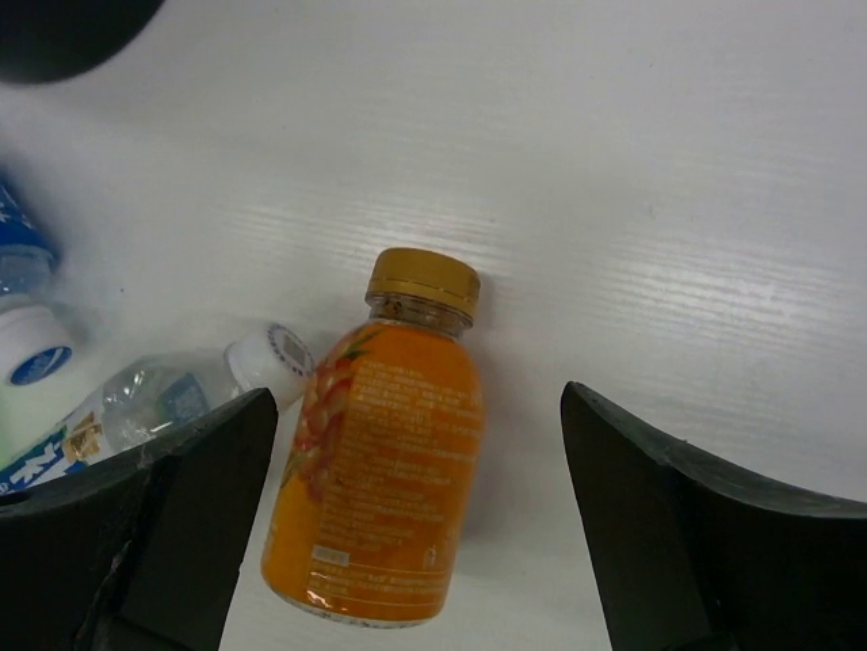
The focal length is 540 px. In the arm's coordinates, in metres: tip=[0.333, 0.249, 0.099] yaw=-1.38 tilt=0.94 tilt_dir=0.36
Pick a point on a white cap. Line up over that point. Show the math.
White cap: at (34, 342)
Where the gripper would land: (433, 393)
Error right in the image ≈ -0.173 m
Error up in the image ≈ 0.019 m
Image right, in the arm's axes = (cos(yaw), sin(yaw)) = (cos(-1.38), sin(-1.38)) = (0.190, -0.982)
Image up, in the arm's axes = (-sin(yaw), cos(yaw)) = (0.982, 0.190)
Move = error right × image right + error up × image up = -0.173 × (0.190, -0.982) + 0.019 × (0.982, 0.190) = (-0.014, 0.173) m
New position = tip + move = (0.333, 0.249) + (-0.014, 0.173) = (0.319, 0.422) m
Length of the move = √((-0.014)² + 0.173²) = 0.174 m
Lined up to begin with (within 0.02 m)? 0.174 ≥ 0.02, so no
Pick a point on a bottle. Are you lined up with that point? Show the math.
Bottle: at (381, 467)
Where the gripper would land: (433, 393)
Error right in the image ≈ -0.014 m
Error up in the image ≈ -0.022 m
Image right, in the arm's axes = (cos(yaw), sin(yaw)) = (cos(-1.38), sin(-1.38)) = (0.190, -0.982)
Image up, in the arm's axes = (-sin(yaw), cos(yaw)) = (0.982, 0.190)
Move = error right × image right + error up × image up = -0.014 × (0.190, -0.982) + (-0.022) × (0.982, 0.190) = (-0.024, 0.010) m
New position = tip + move = (0.333, 0.249) + (-0.024, 0.010) = (0.309, 0.259) m
Length of the move = √((-0.024)² + 0.010²) = 0.026 m
Lined up (within 0.02 m)? 0.026 ≥ 0.02, so no
